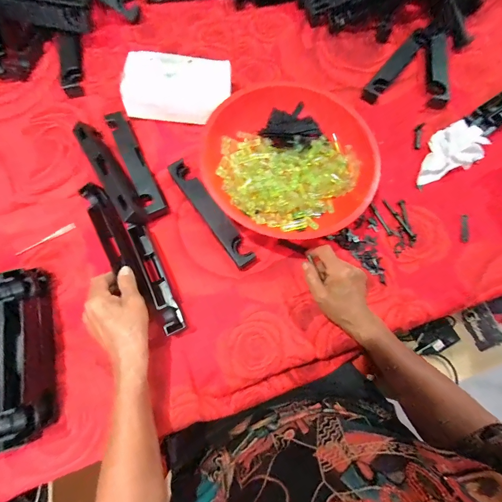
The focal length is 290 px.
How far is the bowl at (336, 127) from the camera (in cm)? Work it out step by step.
Edges: (201, 161), (380, 161)
Actual size ~ 27.2 cm
Size in the image = 380 - 201 = 179 px
Depth = focal length * actual size / size in the image = 290 * 27.2 / 179 = 44.1 cm
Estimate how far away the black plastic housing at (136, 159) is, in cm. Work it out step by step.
Edges: (112, 113), (160, 216)
Actual size ~ 17.4 cm
Size in the image = sqrt((160 - 112)**2 + (216 - 113)**2) = 114 px
Depth = focal length * actual size / size in the image = 290 * 17.4 / 114 = 44.3 cm
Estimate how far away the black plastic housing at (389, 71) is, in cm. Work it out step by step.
Edges: (424, 33), (364, 100)
Actual size ~ 16.7 cm
Size in the image = sqrt((424 - 364)**2 + (100 - 33)**2) = 90 px
Depth = focal length * actual size / size in the image = 290 * 16.7 / 90 = 53.8 cm
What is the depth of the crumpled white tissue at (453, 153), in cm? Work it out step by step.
Edges: (416, 179), (490, 142)
Actual size ~ 13.3 cm
Size in the image = sqrt((490 - 416)**2 + (179 - 142)**2) = 83 px
Depth = focal length * actual size / size in the image = 290 * 13.3 / 83 = 46.5 cm
